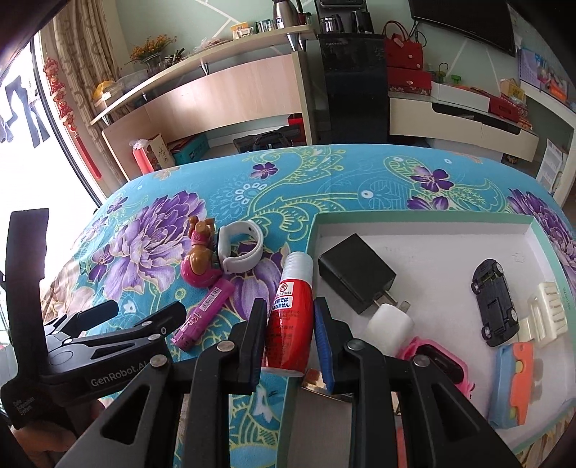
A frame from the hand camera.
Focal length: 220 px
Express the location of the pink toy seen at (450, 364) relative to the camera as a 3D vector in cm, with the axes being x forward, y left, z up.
[9.5, -10.2, -7.3]
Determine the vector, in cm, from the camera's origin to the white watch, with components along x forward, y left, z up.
[20.4, 3.9, -1.4]
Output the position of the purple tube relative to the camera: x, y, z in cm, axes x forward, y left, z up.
[18.1, 7.5, -6.0]
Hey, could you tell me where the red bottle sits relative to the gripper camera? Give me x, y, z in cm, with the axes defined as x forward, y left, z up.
[10.3, -0.2, -3.6]
